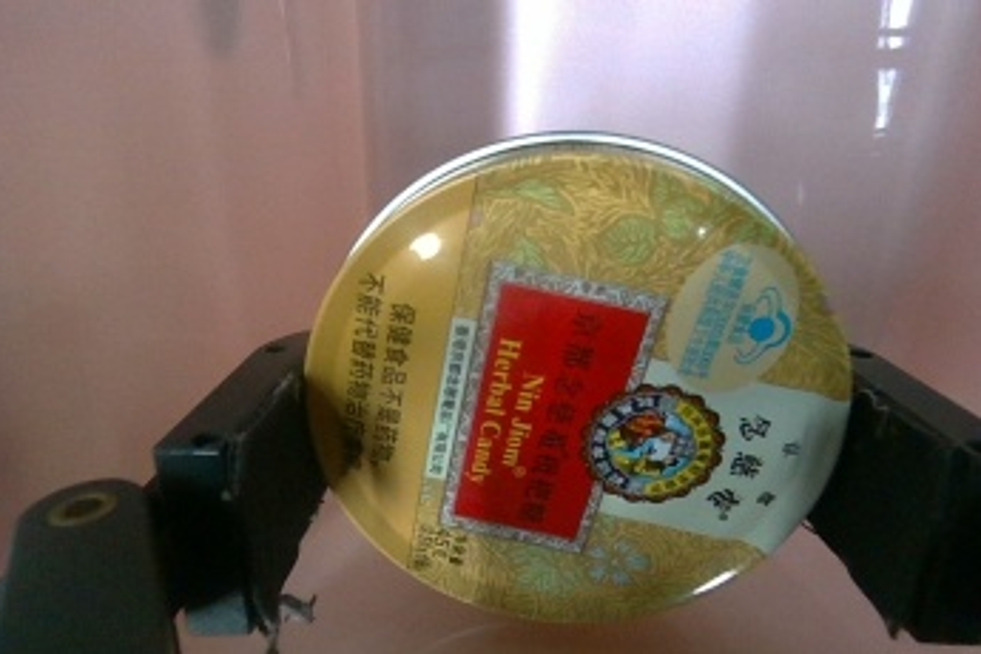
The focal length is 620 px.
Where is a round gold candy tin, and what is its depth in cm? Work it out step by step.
Position in the image: (581, 365)
Edge pixels: (337, 497), (805, 263)
Span in the image = √((805 - 337)² + (497 - 263)²) = 523 px
Actual span ≈ 6.8 cm
Depth = focal length × actual span / span in the image = 620 × 6.8 / 523 = 8.1 cm
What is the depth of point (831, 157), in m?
0.157
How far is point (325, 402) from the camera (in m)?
0.083
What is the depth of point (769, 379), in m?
0.076
